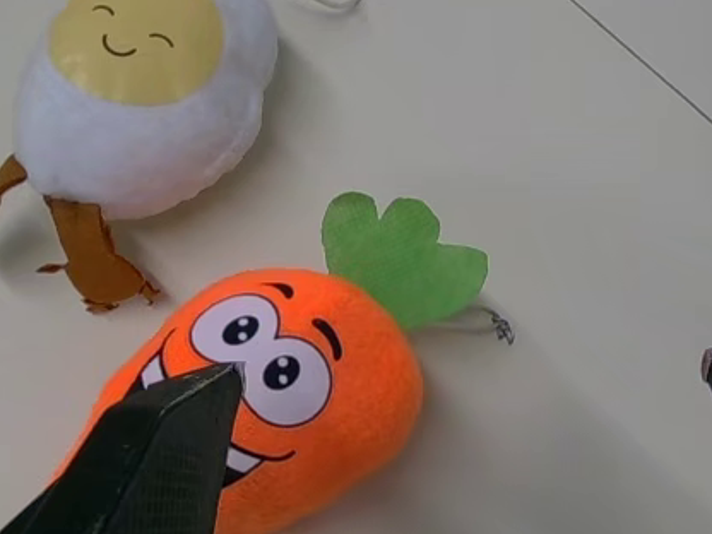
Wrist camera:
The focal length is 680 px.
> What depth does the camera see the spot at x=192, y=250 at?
Measured from the camera, the spot at x=192, y=250 is 219 mm away.
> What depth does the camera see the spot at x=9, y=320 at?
Measured from the camera, the spot at x=9, y=320 is 208 mm away.
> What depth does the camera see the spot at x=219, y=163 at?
Measured from the camera, the spot at x=219, y=163 is 208 mm away.
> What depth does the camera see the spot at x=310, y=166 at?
Measured from the camera, the spot at x=310, y=166 is 233 mm away.
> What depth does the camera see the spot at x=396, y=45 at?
Measured from the camera, the spot at x=396, y=45 is 257 mm away.
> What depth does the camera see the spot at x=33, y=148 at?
Measured from the camera, the spot at x=33, y=148 is 193 mm away.
